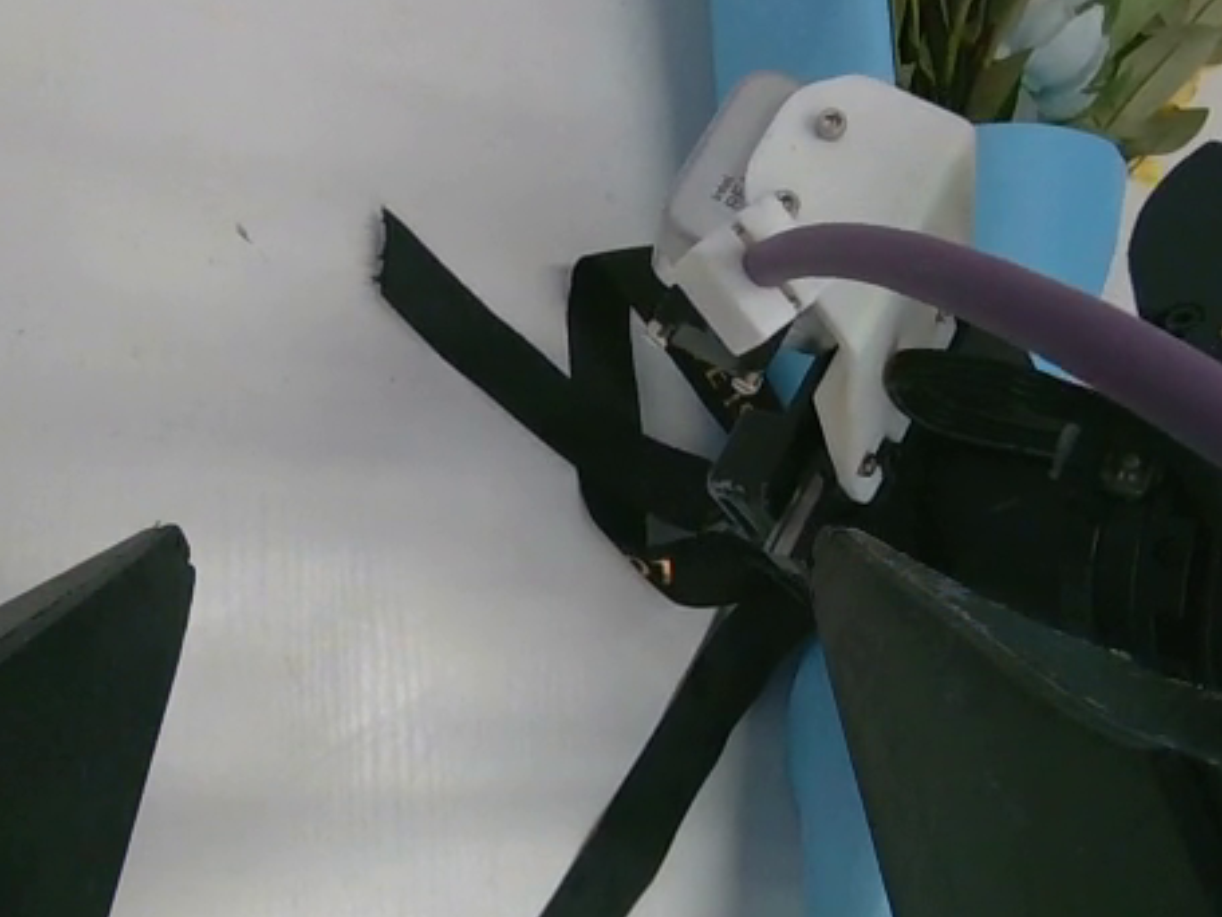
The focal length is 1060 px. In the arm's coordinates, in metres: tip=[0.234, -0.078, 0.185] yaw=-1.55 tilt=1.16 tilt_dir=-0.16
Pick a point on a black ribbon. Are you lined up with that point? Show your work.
Black ribbon: at (644, 481)
Going straight down, the gripper lands at: (281, 618)
Error right in the picture ≈ 0.117 m
Error up in the picture ≈ 0.048 m
Picture right, in the arm's axes = (cos(yaw), sin(yaw)) = (cos(-1.55), sin(-1.55)) = (0.021, -1.000)
Picture up, in the arm's axes = (-sin(yaw), cos(yaw)) = (1.000, 0.021)
Move = error right × picture right + error up × picture up = 0.117 × (0.021, -1.000) + 0.048 × (1.000, 0.021) = (0.050, -0.116) m
New position = tip + move = (0.234, -0.078) + (0.050, -0.116) = (0.284, -0.194) m
Distance to move = √(0.050² + (-0.116)²) = 0.126 m
Lined up (within 0.02 m)? 0.126 ≥ 0.02, so no
